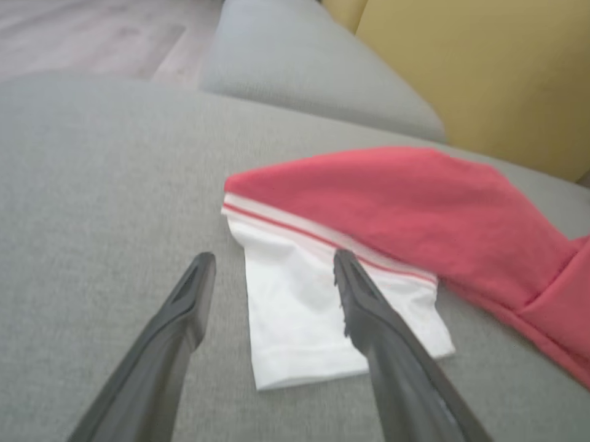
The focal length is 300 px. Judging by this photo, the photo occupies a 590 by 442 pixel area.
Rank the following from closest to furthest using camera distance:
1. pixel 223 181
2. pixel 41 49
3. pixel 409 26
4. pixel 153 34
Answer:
pixel 223 181 < pixel 409 26 < pixel 41 49 < pixel 153 34

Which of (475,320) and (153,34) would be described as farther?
(153,34)

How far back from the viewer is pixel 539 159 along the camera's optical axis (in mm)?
678

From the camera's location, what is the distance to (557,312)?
0.211m

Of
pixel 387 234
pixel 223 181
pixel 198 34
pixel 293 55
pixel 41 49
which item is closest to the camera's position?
pixel 387 234

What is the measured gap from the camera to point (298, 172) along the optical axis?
0.665 ft

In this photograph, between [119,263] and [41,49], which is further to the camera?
[41,49]

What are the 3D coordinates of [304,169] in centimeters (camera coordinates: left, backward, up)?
(-0.6, -20.3, 3.5)

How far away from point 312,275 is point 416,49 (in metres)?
1.029

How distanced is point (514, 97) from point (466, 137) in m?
0.116

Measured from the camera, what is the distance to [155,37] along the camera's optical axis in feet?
5.546

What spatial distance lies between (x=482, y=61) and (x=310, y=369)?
2.686ft

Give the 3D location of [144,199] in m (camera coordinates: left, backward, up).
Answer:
(0.109, -0.211, 0.016)

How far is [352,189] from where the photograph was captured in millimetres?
211

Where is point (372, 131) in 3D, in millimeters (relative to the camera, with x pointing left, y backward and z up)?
(-110, -441, 128)

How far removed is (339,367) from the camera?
16.6 cm

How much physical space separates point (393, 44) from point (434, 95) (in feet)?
1.276

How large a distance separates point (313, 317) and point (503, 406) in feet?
0.428

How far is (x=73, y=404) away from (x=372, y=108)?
0.658 meters

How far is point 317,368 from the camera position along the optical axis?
0.162 m

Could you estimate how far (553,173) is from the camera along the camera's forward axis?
711mm

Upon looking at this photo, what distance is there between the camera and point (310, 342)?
0.170 meters

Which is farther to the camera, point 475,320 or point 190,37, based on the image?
point 190,37
